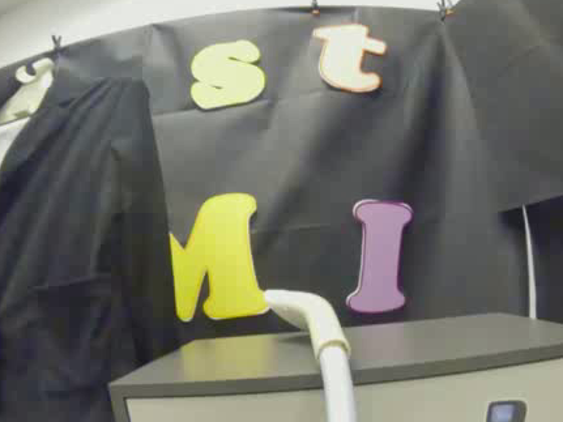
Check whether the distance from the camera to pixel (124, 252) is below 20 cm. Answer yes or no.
No.
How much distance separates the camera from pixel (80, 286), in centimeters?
46.6 cm.
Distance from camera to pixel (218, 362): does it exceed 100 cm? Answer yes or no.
No.
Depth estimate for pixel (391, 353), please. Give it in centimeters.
40.1 cm.
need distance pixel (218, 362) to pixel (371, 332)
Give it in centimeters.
24.1 cm.
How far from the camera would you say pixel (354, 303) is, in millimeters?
958 mm.
